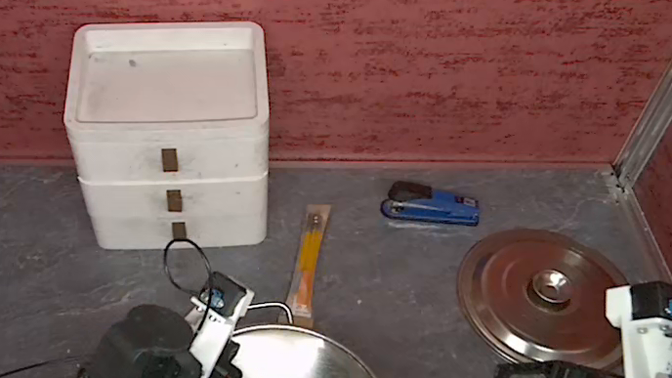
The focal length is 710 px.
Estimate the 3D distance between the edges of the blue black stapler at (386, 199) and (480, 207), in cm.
15.1
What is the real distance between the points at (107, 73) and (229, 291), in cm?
51.3
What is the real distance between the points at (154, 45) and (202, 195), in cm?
23.5
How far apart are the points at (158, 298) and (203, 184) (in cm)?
19.2
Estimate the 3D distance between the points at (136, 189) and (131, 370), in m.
0.513
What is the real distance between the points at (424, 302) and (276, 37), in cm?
45.3
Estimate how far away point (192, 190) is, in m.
1.014
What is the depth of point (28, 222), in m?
1.157
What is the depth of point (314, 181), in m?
1.216
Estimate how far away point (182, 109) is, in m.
0.963
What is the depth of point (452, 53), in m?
1.089
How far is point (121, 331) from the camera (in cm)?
53.2
